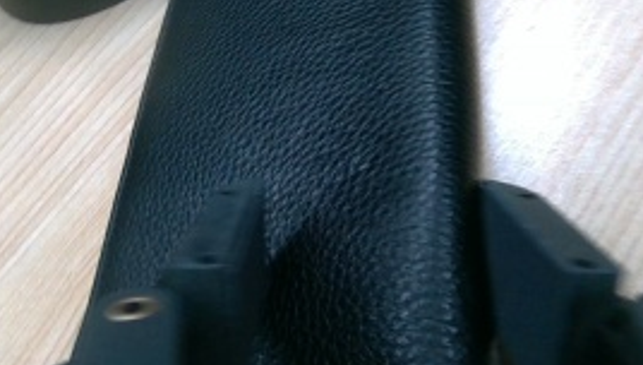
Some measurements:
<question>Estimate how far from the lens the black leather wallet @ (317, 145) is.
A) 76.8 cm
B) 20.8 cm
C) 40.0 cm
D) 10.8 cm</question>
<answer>D</answer>
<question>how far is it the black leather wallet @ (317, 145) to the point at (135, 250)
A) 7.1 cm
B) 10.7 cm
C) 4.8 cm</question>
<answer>C</answer>
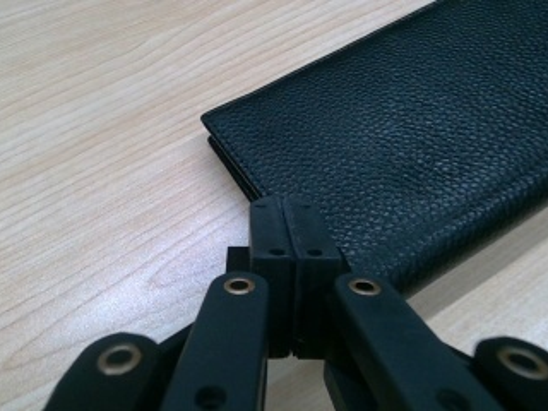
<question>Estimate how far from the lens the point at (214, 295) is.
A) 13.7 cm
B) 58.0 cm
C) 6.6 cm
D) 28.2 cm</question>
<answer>C</answer>
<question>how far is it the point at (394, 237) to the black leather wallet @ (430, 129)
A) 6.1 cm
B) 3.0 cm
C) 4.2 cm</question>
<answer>C</answer>
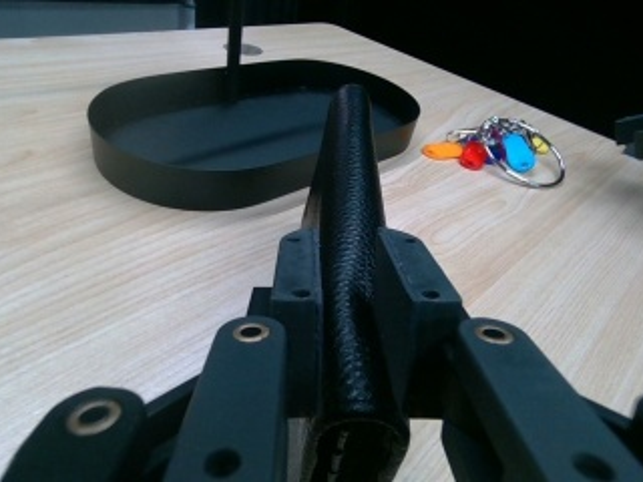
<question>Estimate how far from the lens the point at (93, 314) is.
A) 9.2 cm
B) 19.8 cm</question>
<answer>B</answer>
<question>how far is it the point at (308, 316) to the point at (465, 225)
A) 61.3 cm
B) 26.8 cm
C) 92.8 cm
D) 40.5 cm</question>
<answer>B</answer>
